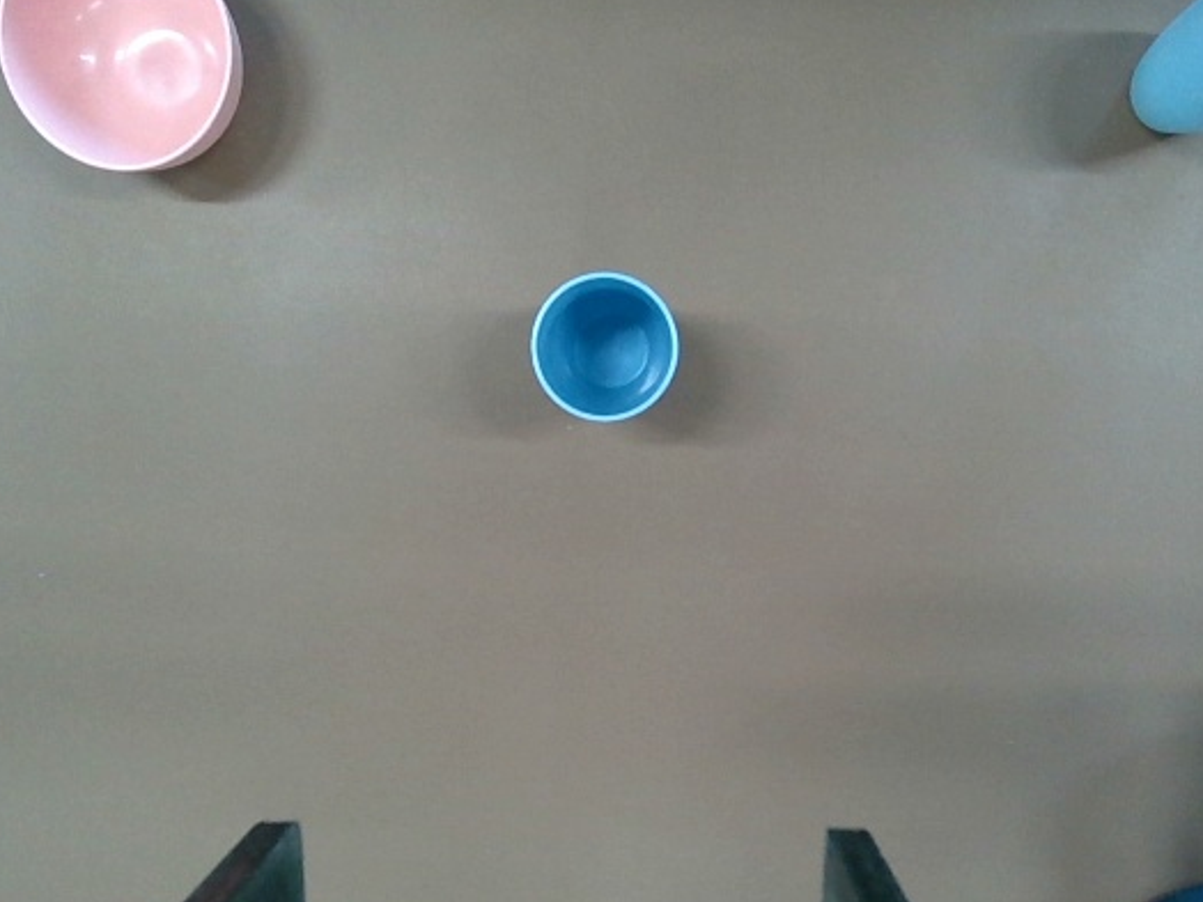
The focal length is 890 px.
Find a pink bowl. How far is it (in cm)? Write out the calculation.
Pixel: (122, 67)
Edges: (3, 72), (242, 72)
Span in the image = 242 - 3 = 239 px
Physical span: about 13.7 cm
Distance from the camera = focal length * physical span / span in the image = 890 * 13.7 / 239 = 51.0 cm
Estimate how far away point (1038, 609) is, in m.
0.604
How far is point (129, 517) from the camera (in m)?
0.609
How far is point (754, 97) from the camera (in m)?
0.548
